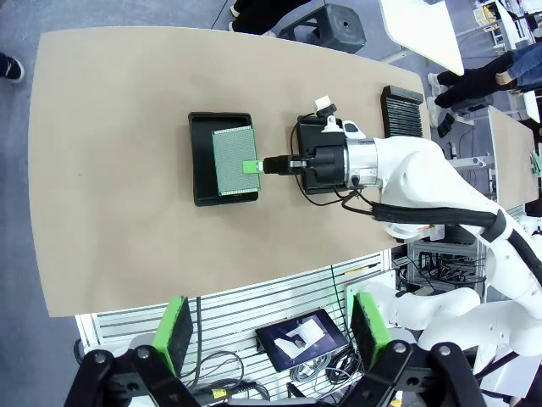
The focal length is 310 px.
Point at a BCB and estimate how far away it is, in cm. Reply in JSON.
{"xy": [232, 161], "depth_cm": 55.5}
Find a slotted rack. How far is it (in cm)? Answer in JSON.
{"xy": [400, 109], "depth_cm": 88.5}
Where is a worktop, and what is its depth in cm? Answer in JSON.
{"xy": [109, 170], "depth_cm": 53.6}
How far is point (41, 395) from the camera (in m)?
1.059
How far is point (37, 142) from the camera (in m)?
0.461
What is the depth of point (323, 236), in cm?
77.1
